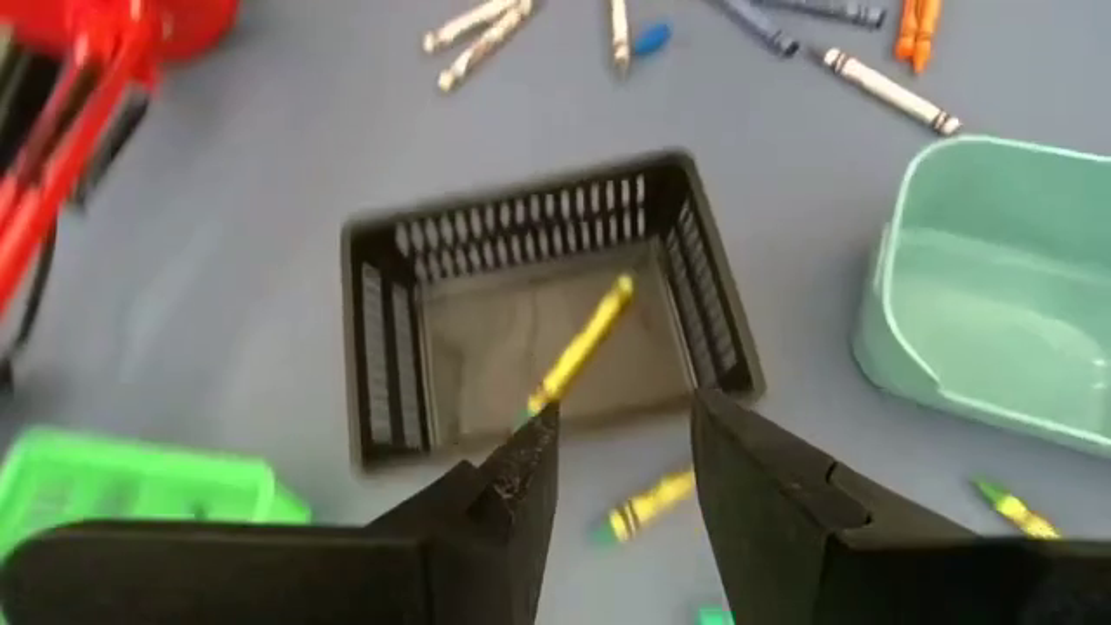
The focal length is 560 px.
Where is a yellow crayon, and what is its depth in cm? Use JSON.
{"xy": [611, 306], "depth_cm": 27.2}
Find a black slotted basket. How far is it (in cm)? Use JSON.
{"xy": [479, 271], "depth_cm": 28.8}
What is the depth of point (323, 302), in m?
0.295
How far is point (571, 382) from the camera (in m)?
0.265
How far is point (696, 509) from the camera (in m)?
0.243
